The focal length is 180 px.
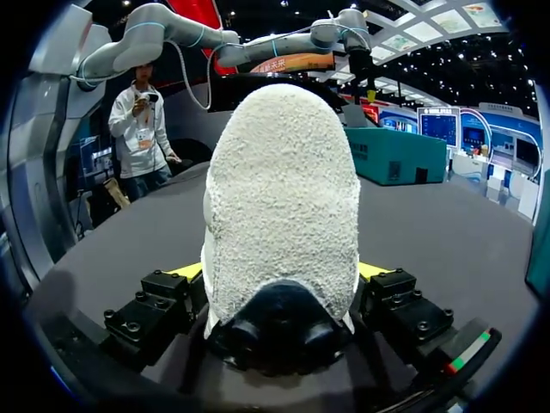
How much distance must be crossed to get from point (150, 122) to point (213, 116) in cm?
147.6

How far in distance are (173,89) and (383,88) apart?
21.394ft

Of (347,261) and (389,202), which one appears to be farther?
(389,202)

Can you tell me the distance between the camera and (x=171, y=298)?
0.06 meters

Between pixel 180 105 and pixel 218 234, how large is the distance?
9.414 feet

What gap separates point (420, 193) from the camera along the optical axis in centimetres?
33.5

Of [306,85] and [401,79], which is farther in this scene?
[401,79]

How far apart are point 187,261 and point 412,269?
0.23 m

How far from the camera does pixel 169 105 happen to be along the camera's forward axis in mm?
2116

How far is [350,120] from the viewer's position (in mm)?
864

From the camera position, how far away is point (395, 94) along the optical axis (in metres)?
4.96

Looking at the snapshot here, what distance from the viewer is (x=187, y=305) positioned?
6.7 centimetres

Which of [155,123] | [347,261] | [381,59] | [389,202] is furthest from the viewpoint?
[381,59]

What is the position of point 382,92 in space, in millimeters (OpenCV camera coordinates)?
(3810, -3870, 5080)

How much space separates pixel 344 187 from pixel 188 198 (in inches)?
14.38

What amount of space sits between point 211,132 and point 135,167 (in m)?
1.60

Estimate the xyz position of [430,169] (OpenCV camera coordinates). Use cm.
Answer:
(44.5, -8.2, 39.6)

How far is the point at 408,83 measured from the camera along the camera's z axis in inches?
170.96

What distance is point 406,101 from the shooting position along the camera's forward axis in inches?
195.58

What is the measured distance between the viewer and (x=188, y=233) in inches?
8.61

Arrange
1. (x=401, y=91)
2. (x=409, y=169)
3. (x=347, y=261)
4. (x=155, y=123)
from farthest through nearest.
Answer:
(x=401, y=91) > (x=155, y=123) > (x=409, y=169) > (x=347, y=261)

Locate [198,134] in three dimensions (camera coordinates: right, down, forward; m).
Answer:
(-1.156, -0.904, 2.317)

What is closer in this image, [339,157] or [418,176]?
[339,157]
